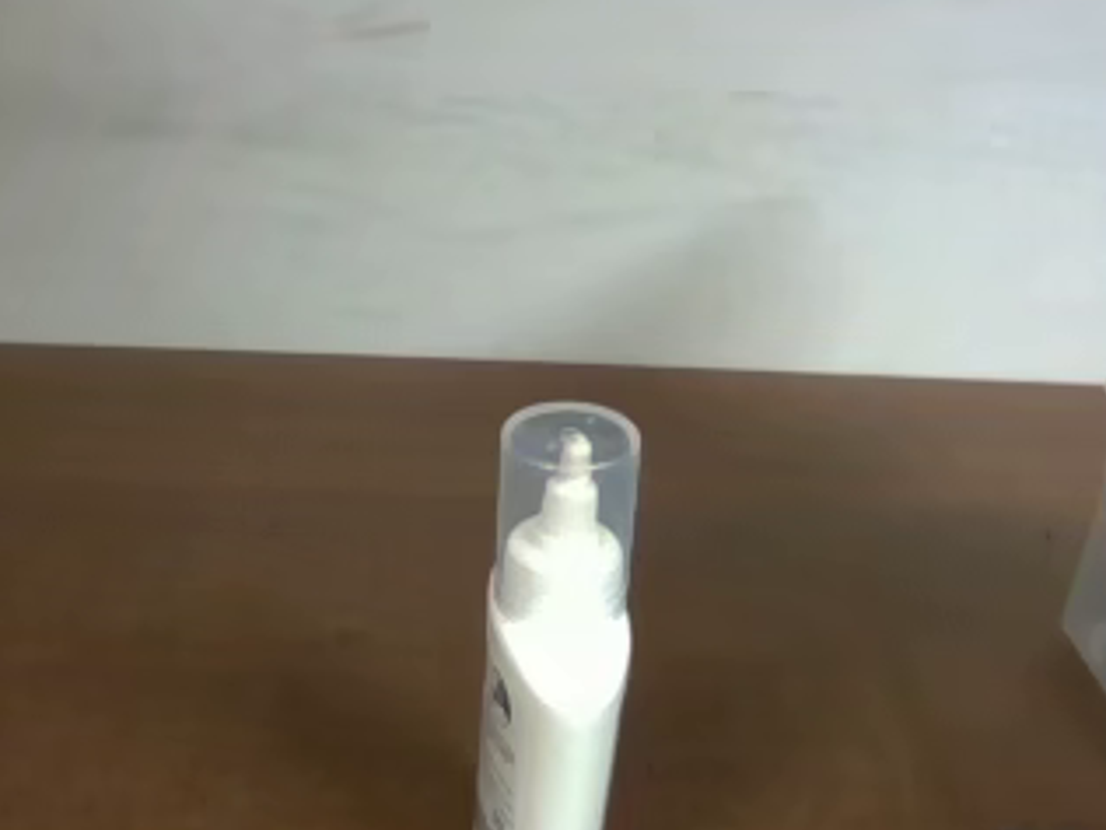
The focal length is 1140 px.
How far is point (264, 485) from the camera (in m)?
0.497
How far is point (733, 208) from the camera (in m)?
0.580
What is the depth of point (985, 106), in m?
0.553
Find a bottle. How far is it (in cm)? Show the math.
Location: (558, 625)
Endpoints: (486, 680), (623, 687)
Size in the image = sqrt((623 - 486)^2 + (687 - 680)^2) = 137 px
Physical size ≈ 3.0 cm
Distance = focal length * physical size / size in the image = 1140 * 3.0 / 137 = 25.0 cm
